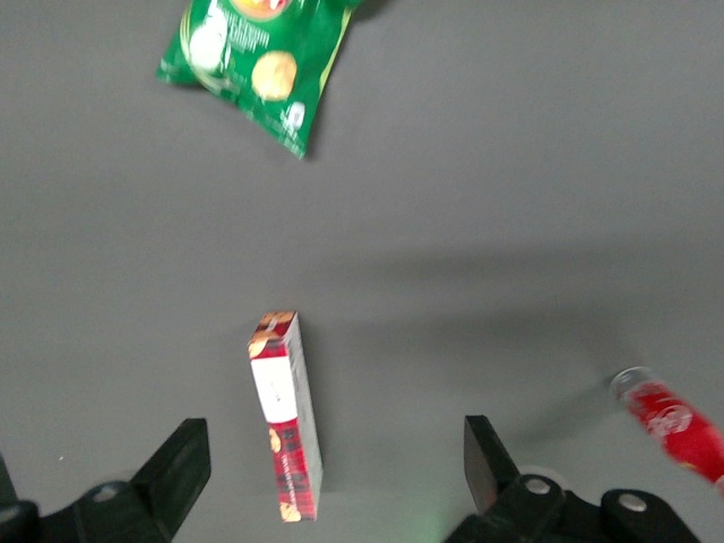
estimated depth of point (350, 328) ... 53.4 centimetres
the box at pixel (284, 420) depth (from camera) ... 48.3 centimetres
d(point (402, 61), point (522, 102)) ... 13.1 centimetres
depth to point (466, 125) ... 46.3 centimetres
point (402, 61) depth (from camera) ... 44.8 centimetres
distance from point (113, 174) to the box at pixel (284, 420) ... 33.6 centimetres
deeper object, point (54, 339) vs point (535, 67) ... Point (54, 339)
